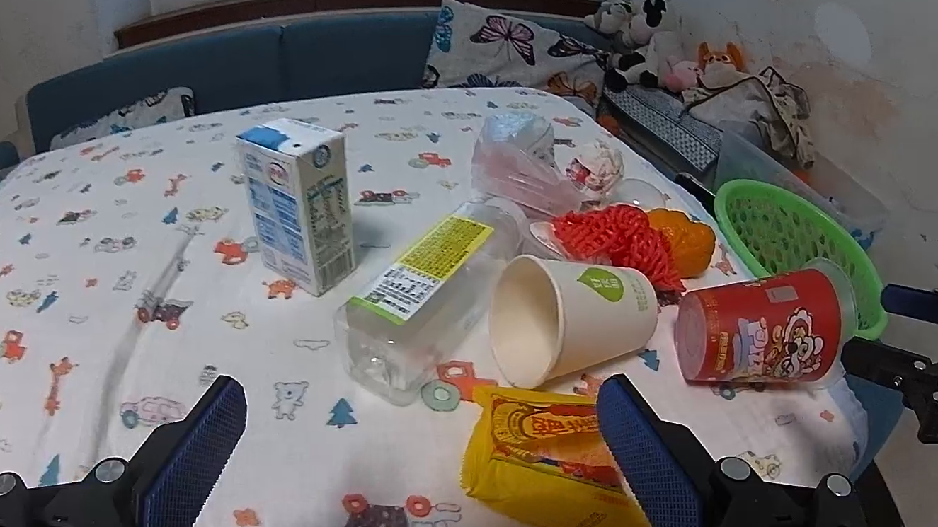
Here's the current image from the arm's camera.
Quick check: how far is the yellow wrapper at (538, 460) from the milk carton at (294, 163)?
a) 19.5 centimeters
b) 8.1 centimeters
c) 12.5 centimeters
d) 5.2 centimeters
a)
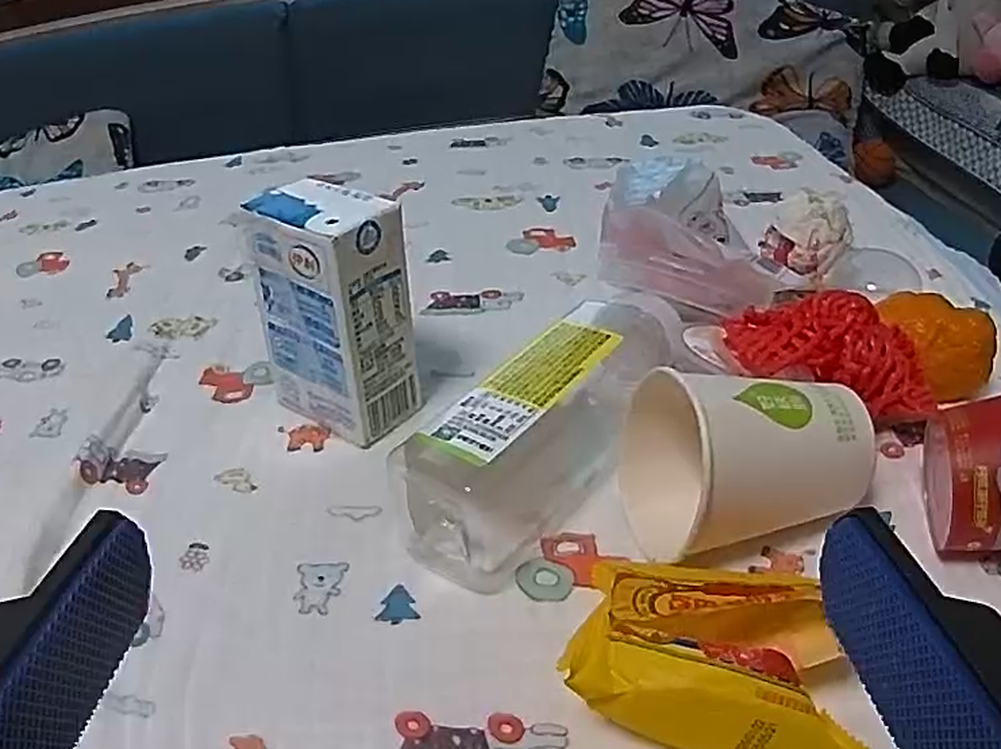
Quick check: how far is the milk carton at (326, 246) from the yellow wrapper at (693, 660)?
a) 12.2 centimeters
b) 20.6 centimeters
b)
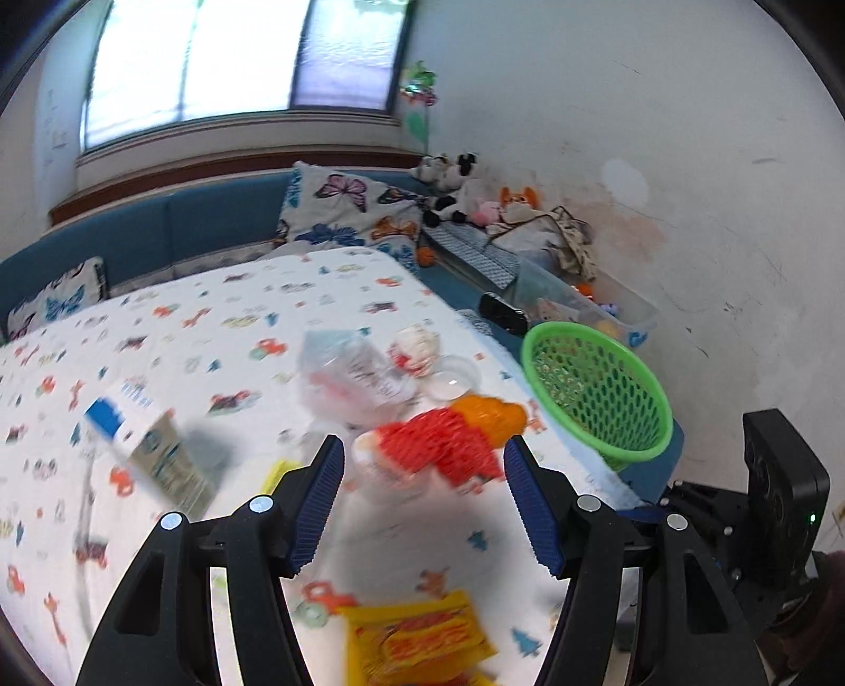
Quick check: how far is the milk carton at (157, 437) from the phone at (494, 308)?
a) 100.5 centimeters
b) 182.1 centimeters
a)
